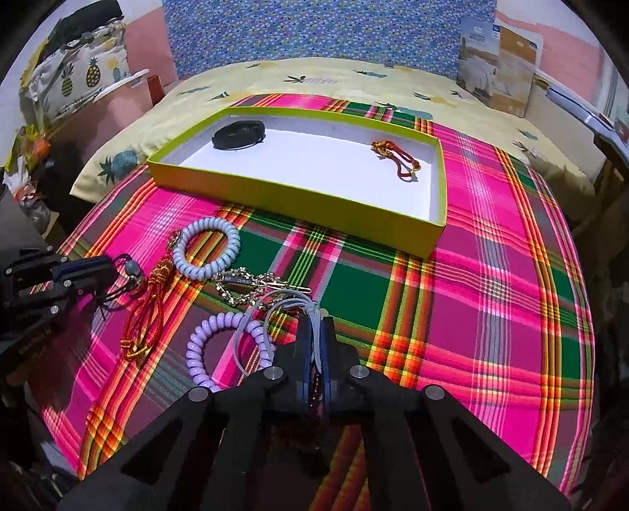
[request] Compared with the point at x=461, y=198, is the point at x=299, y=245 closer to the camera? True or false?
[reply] true
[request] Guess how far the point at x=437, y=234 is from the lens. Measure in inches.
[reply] 5.4
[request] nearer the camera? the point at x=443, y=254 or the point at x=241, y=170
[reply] point at x=443, y=254
